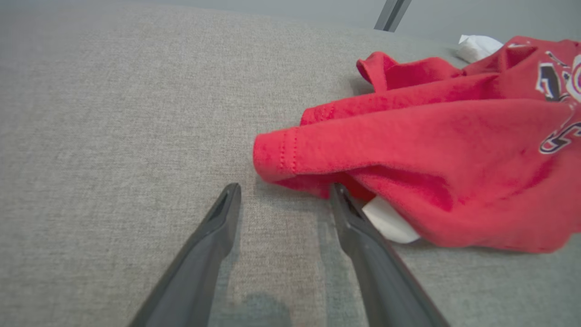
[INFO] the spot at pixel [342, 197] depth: 9.1cm
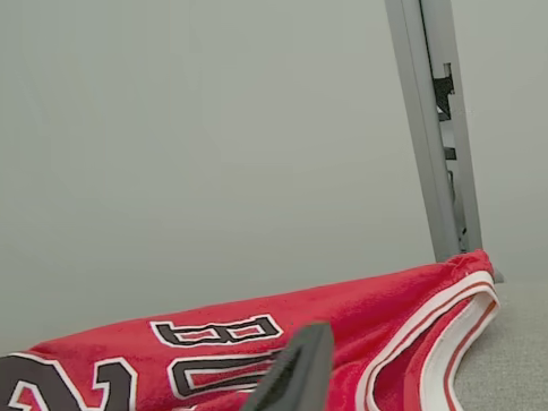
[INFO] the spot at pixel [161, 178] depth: 81.6cm
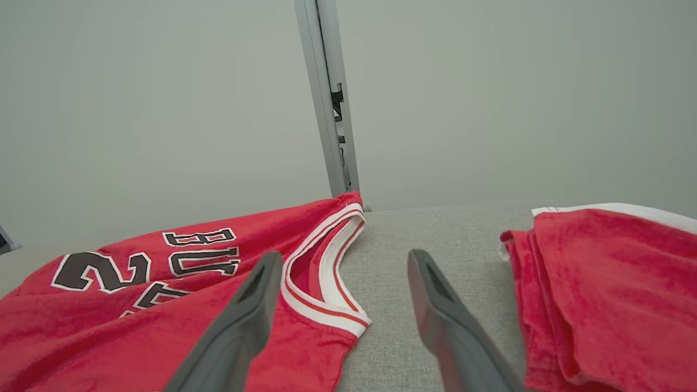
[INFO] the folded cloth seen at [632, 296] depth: 16.7cm
